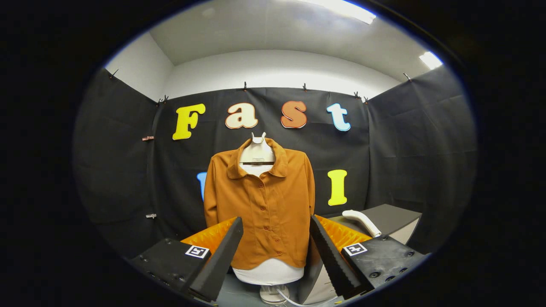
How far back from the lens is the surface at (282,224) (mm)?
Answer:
480
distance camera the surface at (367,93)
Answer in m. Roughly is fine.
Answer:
1.24
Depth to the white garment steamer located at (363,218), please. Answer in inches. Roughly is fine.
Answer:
18
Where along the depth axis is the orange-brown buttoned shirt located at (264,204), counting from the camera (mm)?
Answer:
492
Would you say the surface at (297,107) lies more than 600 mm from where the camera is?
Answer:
yes
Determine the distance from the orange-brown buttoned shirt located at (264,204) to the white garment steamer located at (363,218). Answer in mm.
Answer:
428
